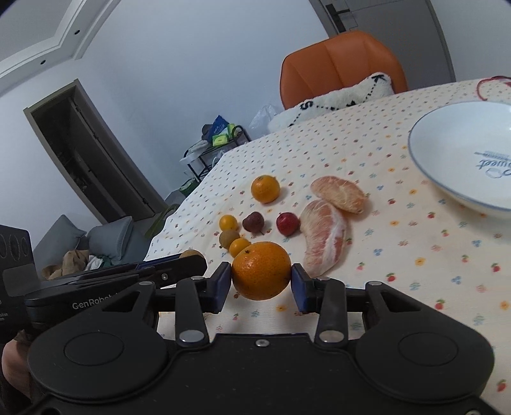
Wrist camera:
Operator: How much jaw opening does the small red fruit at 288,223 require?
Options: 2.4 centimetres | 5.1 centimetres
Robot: 2.4 centimetres
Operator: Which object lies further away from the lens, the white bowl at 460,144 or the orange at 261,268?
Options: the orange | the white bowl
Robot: the white bowl
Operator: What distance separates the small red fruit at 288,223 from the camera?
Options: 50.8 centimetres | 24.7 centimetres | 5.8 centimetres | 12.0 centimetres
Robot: 24.7 centimetres
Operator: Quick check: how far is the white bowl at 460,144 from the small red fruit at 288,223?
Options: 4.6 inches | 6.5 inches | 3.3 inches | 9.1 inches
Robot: 9.1 inches
